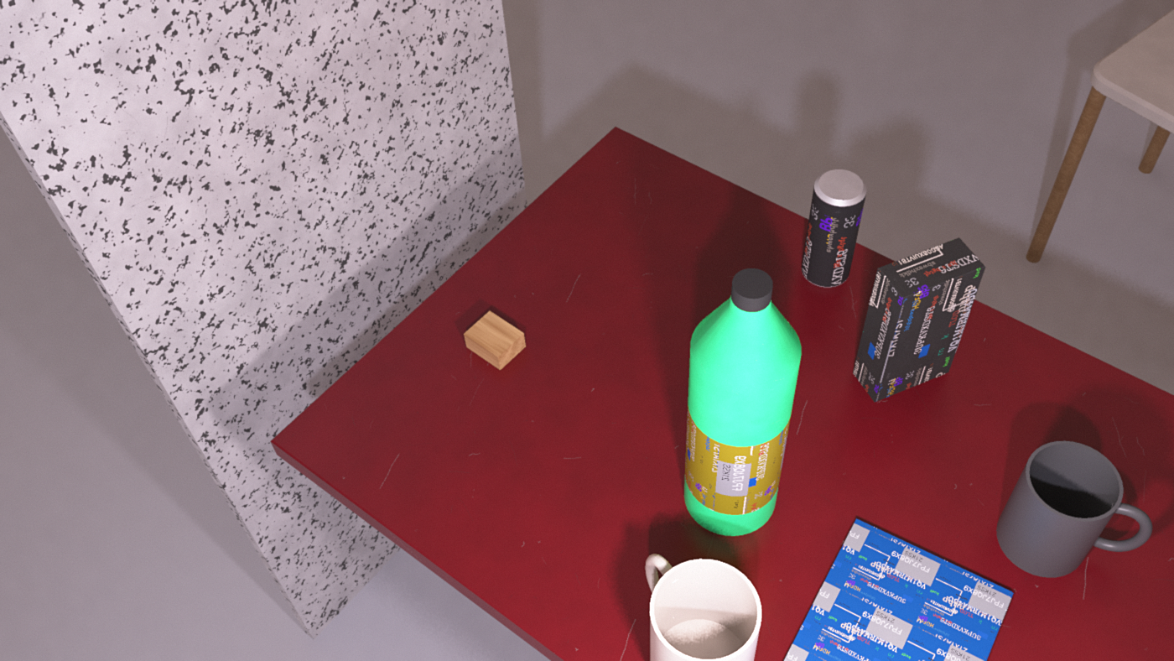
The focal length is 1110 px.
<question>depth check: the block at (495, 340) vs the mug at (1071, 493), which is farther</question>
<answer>the block</answer>
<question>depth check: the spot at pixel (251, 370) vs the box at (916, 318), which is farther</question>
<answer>the spot at pixel (251, 370)</answer>
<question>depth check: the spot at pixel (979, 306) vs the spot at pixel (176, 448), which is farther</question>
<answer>the spot at pixel (176, 448)</answer>
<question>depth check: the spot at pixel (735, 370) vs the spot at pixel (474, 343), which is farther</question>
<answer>the spot at pixel (474, 343)</answer>
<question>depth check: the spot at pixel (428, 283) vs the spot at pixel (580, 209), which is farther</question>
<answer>the spot at pixel (428, 283)</answer>
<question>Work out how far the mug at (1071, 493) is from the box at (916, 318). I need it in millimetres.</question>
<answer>approx. 210 mm</answer>
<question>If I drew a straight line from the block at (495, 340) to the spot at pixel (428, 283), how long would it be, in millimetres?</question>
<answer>approx. 428 mm</answer>
